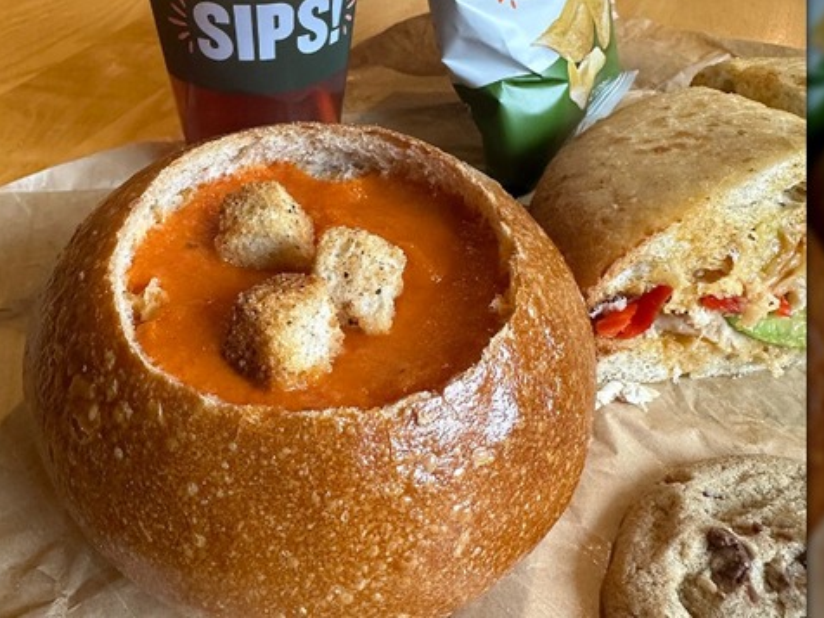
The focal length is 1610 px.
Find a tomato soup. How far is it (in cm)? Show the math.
Location: (366, 360)
Edges: (130, 291), (504, 284)
Apparent span = sqrt((504 - 130)^2 + (291 - 284)^2) = 374 px
True span ≈ 9.4 cm
Distance = focal length * true span / apparent span = 1610 * 9.4 / 374 = 40.5 cm
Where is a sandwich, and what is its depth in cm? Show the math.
Location: (684, 238)
Edges: (674, 92), (691, 376)
Apparent span = sqrt((691 - 674)^2 + (376 - 92)^2) = 285 px
True span ≈ 8.6 cm
Distance = focal length * true span / apparent span = 1610 * 8.6 / 285 = 48.6 cm
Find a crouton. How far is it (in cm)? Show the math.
Location: (284, 331)
Edges: (244, 374), (324, 284)
Apparent span = sqrt((324 - 244)^2 + (374 - 284)^2) = 120 px
True span ≈ 2.8 cm
Distance = focal length * true span / apparent span = 1610 * 2.8 / 120 = 37.6 cm
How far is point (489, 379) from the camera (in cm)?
38.2
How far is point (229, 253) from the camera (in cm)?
41.1
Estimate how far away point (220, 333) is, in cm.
39.1
